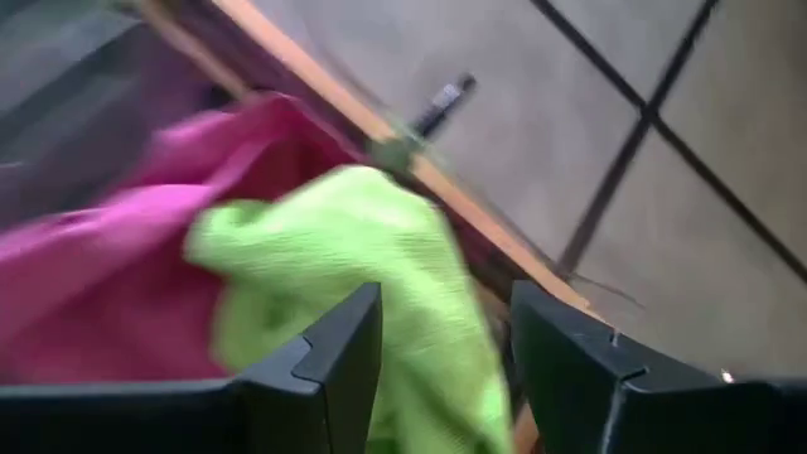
### Seen in the photo, is the magenta towel seen at <107, 302> positioned left or right of the lime green towel seen at <351, 232>?
left

### To place the magenta towel seen at <107, 302> at the lime green towel seen at <351, 232>, would a person move it down or up in the picture?
up

